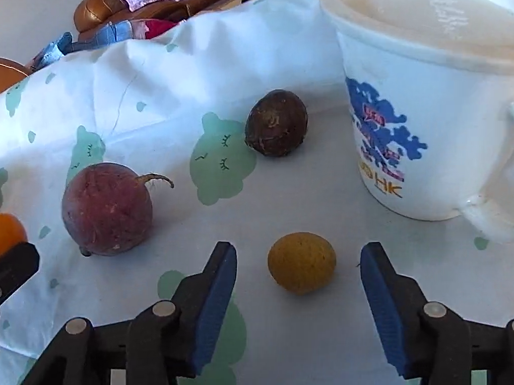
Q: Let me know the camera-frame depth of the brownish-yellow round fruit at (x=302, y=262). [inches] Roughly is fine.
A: 4 inches
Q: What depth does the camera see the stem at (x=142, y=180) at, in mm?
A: 145 millimeters
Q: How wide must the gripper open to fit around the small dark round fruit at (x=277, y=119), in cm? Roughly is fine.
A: 4 centimeters
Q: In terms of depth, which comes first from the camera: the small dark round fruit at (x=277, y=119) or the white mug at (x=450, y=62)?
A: the white mug
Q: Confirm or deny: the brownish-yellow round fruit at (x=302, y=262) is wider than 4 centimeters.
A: no
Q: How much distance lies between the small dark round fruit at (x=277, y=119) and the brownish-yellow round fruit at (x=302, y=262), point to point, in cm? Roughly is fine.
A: 9 centimeters
